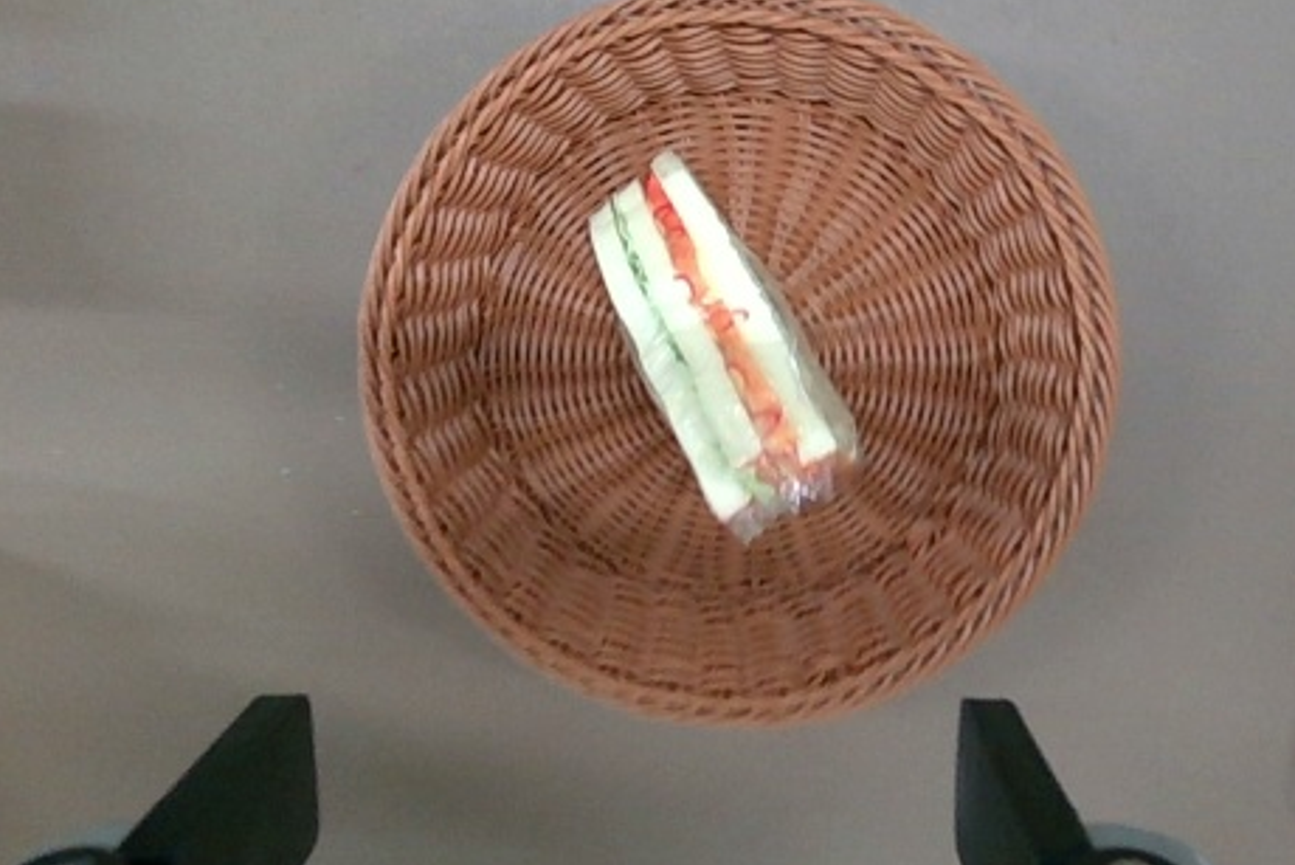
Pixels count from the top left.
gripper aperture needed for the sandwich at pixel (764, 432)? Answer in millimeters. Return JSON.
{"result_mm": 53}
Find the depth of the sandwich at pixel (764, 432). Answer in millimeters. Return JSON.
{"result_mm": 355}
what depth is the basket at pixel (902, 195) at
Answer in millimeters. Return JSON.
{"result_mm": 447}
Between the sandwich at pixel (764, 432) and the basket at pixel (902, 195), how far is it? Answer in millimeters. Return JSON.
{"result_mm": 142}
